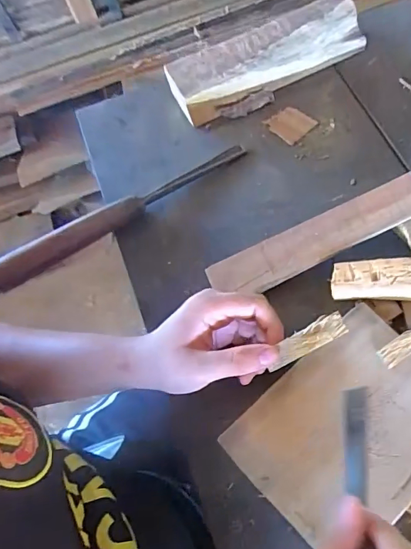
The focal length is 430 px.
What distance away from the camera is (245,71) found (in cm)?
54.2

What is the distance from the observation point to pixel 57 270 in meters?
1.414

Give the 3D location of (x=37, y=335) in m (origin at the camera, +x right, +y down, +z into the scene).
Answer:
(-0.143, 0.062, 0.427)

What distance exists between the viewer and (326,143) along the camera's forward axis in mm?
512

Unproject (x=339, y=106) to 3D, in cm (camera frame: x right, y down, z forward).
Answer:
(16.8, -19.7, 53.1)

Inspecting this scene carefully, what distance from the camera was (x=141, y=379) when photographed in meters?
0.374

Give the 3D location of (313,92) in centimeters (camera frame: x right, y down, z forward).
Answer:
(14.1, -21.7, 55.0)

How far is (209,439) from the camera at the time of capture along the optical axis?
1.711 ft

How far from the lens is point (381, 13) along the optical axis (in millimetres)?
625

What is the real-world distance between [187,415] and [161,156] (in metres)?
0.316

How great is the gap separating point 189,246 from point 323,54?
0.302m

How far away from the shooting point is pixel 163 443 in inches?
20.93

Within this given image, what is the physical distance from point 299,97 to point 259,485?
1.476ft

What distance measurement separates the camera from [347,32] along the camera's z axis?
555 mm

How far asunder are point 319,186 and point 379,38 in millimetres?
250

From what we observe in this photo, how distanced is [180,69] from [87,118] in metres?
0.132

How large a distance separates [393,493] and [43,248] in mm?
406

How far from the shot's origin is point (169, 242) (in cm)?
48.7
